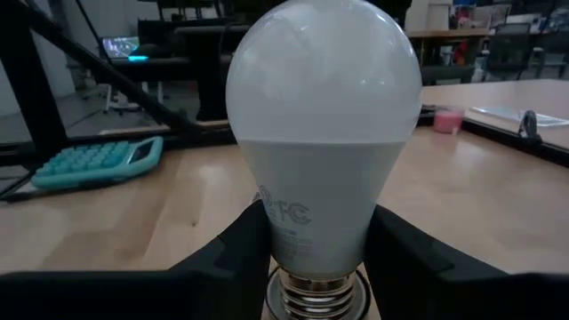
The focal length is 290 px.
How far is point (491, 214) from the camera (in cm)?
28.6
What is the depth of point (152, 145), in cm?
44.3
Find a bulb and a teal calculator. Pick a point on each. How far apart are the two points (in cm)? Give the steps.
Bulb: pixel (324, 76), depth ≈ 6.3 cm
Teal calculator: pixel (85, 165), depth ≈ 37.9 cm
Offset in the image plane ≈ 27.6 cm
Depth offset = 37.9 − 6.3 = 31.6 cm
Straight-line distance = √(offset in the image plane² + depth offset²) = √(27.6² + 31.6²) = 42.0 cm
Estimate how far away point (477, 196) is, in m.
0.32
